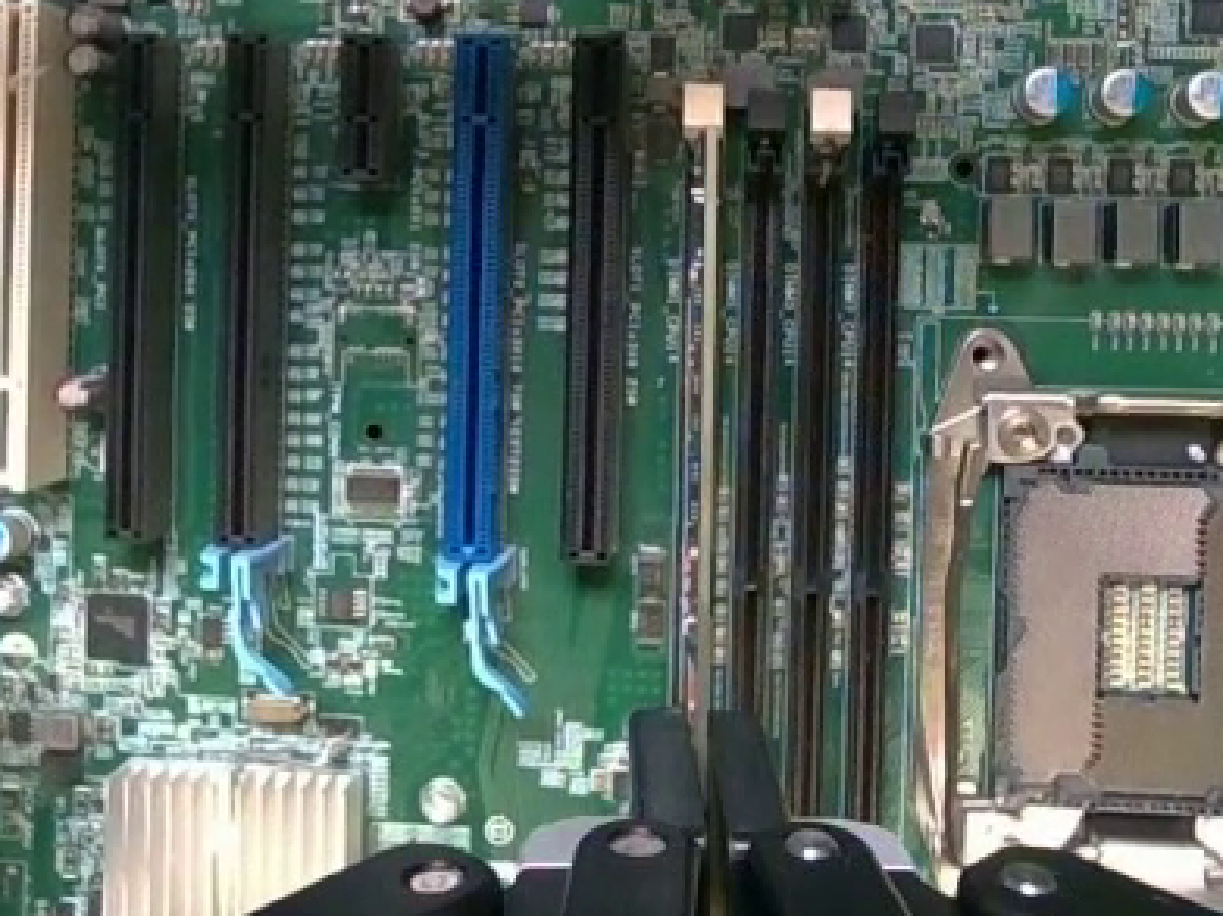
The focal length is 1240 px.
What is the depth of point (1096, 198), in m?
0.21
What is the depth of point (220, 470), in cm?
22.0
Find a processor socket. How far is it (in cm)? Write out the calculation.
Pixel: (1152, 620)
Endpoints: (1147, 862), (1160, 393)
Apparent size = sqrt((1160 - 1147)^2 + (862 - 393)^2) = 469 px
Real size ≈ 7.9 cm
Distance = focal length * real size / apparent size = 1240 * 7.9 / 469 = 20.9 cm
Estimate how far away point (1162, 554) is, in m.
0.21
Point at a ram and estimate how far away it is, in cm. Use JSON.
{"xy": [699, 373], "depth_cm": 21.2}
